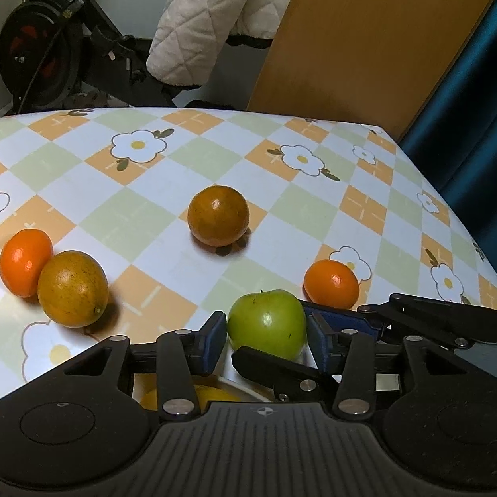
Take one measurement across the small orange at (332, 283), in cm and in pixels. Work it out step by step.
True span: about 4.1 cm
Edge pixels: (304, 276), (359, 290)
Span in the image = sqrt((359 - 304)^2 + (290 - 276)^2) = 57 px
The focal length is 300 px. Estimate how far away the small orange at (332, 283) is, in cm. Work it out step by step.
Depth = focal length * true span / span in the image = 300 * 4.1 / 57 = 21.6 cm
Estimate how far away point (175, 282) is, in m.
0.194
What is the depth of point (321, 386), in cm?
11.5
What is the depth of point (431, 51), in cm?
39.1
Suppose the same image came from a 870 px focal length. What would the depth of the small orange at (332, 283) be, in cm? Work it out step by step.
Depth = focal length * true span / span in the image = 870 * 4.1 / 57 = 62.6 cm
